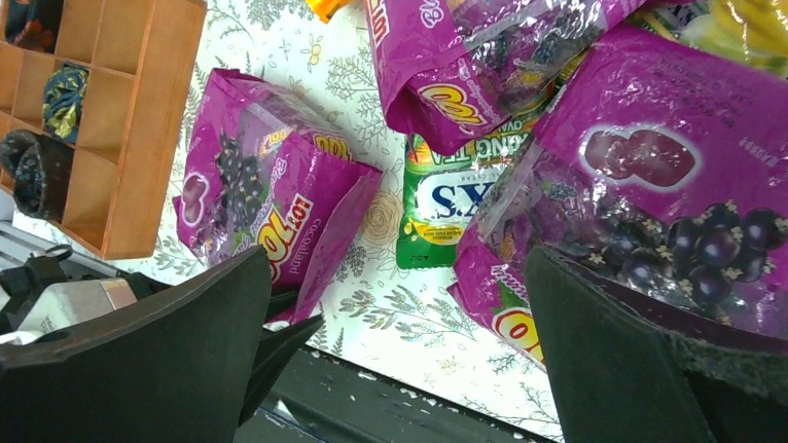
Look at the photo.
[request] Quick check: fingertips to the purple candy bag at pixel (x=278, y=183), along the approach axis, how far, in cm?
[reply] 10.8
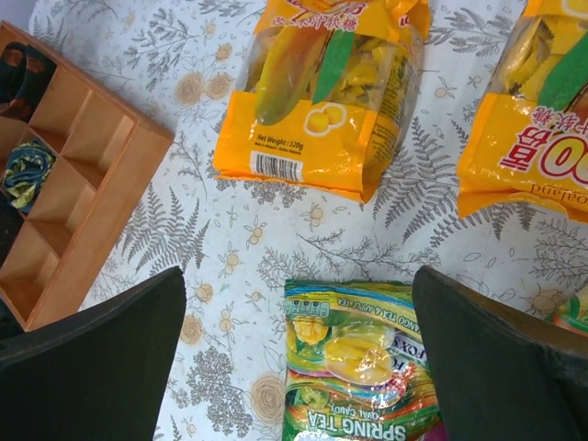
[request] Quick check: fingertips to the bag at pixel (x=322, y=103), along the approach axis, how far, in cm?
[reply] 16.8
